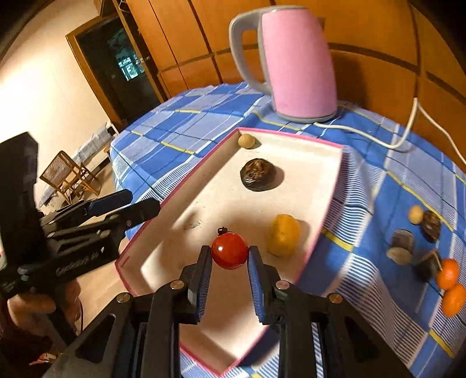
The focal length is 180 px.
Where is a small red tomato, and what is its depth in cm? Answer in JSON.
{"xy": [229, 250], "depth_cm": 11.0}
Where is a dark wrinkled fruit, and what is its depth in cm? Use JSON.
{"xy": [258, 174], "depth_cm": 22.3}
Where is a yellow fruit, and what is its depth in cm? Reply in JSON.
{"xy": [283, 235], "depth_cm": 16.1}
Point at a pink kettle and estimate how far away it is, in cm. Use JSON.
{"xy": [297, 64], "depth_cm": 22.4}
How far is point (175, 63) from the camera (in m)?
0.822
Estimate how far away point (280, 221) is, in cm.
17.1
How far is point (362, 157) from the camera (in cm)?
21.6
